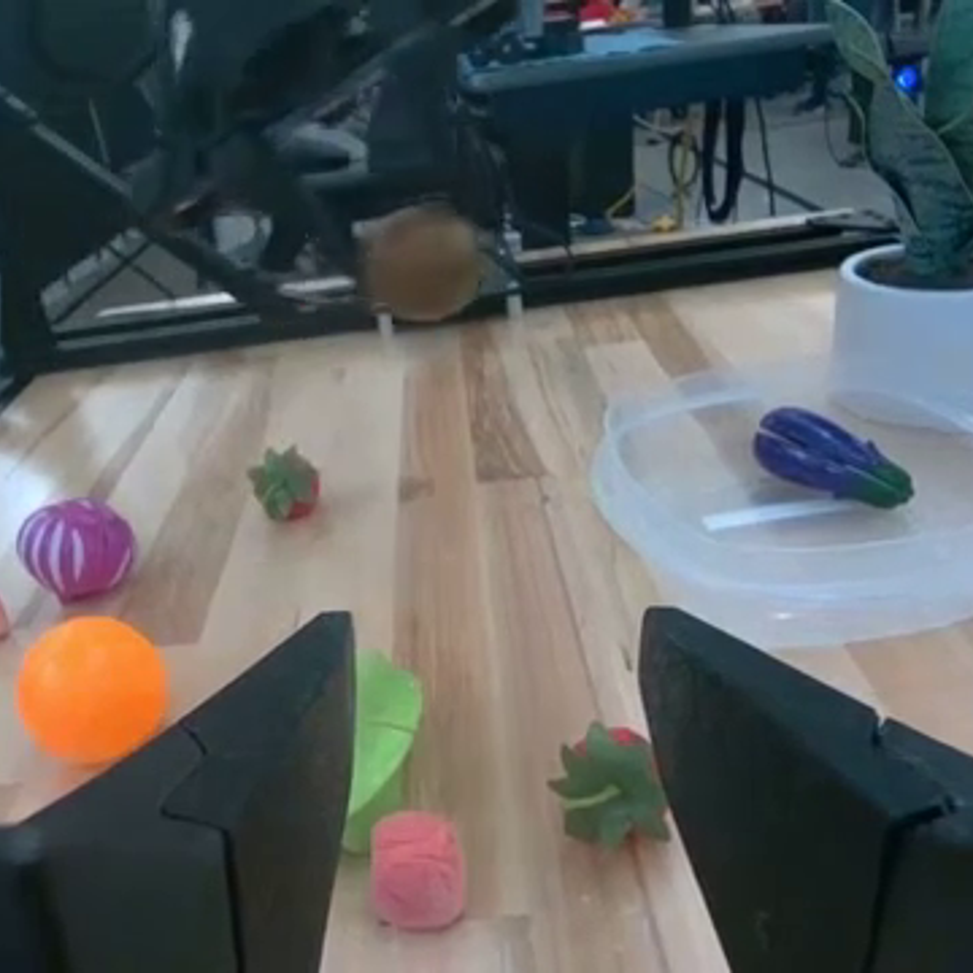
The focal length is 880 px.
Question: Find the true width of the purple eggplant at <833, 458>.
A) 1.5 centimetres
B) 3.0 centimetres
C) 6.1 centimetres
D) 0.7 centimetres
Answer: B) 3.0 centimetres

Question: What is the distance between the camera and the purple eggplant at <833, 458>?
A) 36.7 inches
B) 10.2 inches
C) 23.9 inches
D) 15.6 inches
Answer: D) 15.6 inches

